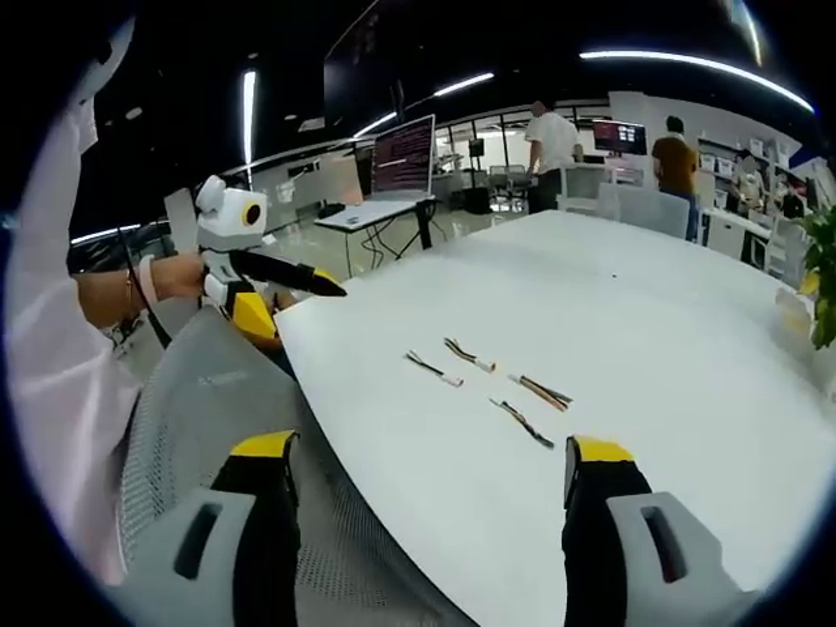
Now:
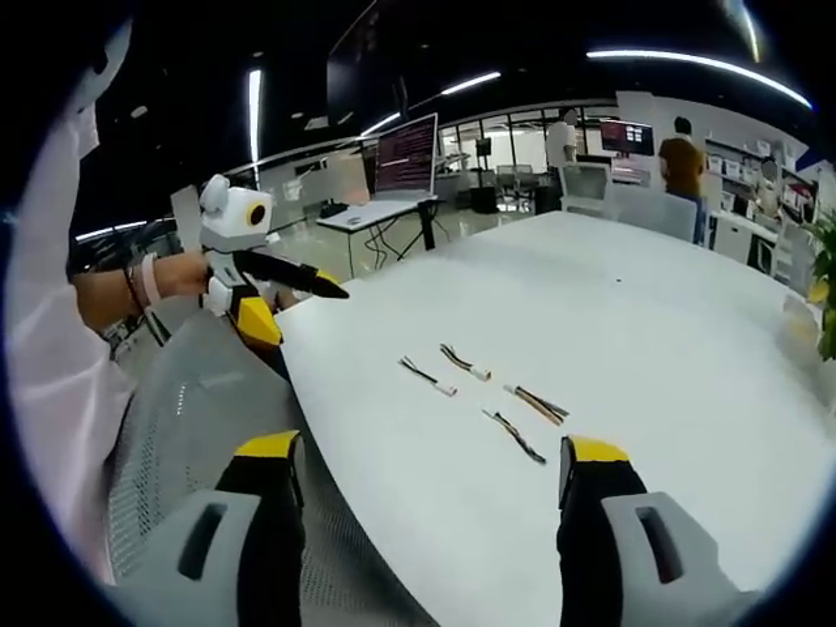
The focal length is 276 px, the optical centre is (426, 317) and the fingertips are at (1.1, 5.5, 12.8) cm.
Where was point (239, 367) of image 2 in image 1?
[245, 366]
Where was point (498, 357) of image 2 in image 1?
[501, 349]
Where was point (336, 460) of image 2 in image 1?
[346, 454]
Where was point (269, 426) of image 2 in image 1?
[270, 424]
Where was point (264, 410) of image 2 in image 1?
[269, 407]
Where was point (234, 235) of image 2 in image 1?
[230, 235]
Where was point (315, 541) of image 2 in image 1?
[325, 533]
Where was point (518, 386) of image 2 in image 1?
[522, 375]
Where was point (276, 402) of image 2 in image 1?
[281, 400]
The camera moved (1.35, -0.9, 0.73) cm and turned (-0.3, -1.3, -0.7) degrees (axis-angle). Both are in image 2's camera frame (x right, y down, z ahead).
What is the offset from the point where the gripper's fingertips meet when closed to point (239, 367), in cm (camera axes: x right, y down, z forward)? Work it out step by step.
Same point in image 1: (245, 366)
Lens distortion: too large to triangulate
Estimated depth ≈ 26.7 cm
Right of the camera ≈ -22.0 cm
Down from the camera ≈ 5.9 cm
Offset = (right, down, depth) - fingertips = (-22.0, 5.9, 26.7) - (1.1, 5.5, 12.8) = (-23.1, 0.4, 13.9) cm
Between the fingers? no
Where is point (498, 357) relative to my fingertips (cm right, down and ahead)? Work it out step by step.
Same point in image 1: (501, 349)
Lens distortion: small
With the camera's turn undone = (501, 349) rotated by (0.3, 1.3, 0.7) degrees = (507, 349)
Disparity in x = 507 - 498 = 9 px, too small to triangulate
Estimated depth ≈ 34.7 cm
Right of the camera ≈ 9.3 cm
Down from the camera ≈ 5.2 cm
Offset = (right, down, depth) - fingertips = (9.3, 5.2, 34.7) - (1.1, 5.5, 12.8) = (8.2, -0.3, 21.9) cm
Between the fingers? no
